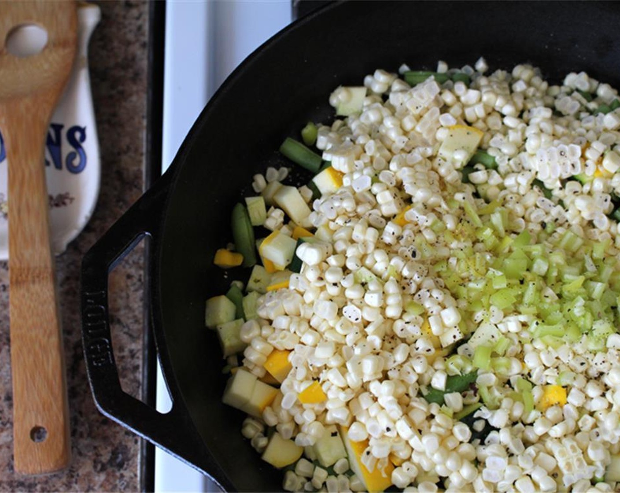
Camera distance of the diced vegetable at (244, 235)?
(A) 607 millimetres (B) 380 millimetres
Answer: A
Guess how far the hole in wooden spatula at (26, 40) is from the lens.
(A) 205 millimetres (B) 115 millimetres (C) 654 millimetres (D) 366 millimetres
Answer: C
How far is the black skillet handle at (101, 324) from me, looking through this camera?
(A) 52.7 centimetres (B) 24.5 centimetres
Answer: A
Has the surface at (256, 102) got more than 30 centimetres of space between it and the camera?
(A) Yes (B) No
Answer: A
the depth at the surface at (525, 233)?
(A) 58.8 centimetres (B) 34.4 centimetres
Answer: A
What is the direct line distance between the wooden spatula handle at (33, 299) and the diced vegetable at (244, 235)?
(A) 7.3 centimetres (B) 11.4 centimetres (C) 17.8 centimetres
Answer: B
